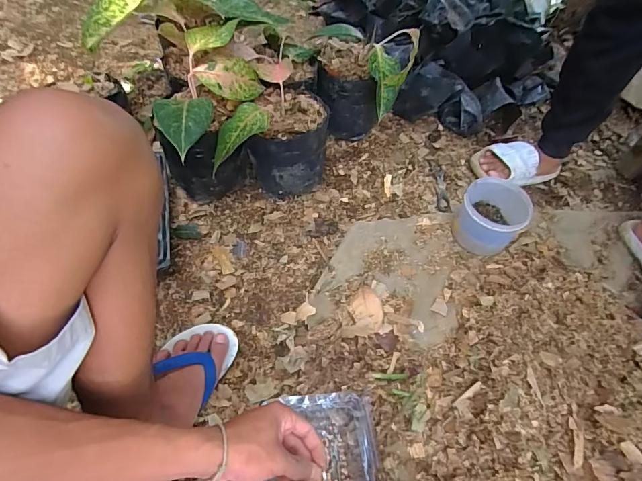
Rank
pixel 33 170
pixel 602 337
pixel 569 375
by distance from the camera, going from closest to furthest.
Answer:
pixel 33 170, pixel 569 375, pixel 602 337

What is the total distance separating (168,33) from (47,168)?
0.582 meters

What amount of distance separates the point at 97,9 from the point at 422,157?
777 millimetres

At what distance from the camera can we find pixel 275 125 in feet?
2.437

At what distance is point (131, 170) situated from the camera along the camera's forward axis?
0.307 meters

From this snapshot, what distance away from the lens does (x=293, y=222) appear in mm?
834

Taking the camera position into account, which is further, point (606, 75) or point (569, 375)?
point (606, 75)

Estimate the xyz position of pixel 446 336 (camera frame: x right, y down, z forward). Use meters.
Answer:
(0.216, 0.165, 0.681)

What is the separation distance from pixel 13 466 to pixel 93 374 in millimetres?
91

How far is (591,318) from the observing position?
2.345 feet

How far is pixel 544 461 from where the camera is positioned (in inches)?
20.79

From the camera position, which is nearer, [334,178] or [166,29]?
[166,29]

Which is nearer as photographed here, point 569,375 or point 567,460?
point 567,460

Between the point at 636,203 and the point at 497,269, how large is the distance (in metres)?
0.547

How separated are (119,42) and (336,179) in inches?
30.41

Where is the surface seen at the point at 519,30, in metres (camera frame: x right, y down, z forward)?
(0.523, -0.553, 1.046)

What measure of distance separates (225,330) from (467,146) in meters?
0.754

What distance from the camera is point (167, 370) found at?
0.591m

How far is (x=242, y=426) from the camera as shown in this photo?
41.3cm

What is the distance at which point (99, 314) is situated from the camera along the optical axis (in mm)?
343

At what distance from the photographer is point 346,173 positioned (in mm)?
913

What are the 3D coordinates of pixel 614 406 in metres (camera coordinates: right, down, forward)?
(0.419, 0.237, 0.567)

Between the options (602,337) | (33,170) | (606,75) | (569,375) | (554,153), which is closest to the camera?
(33,170)
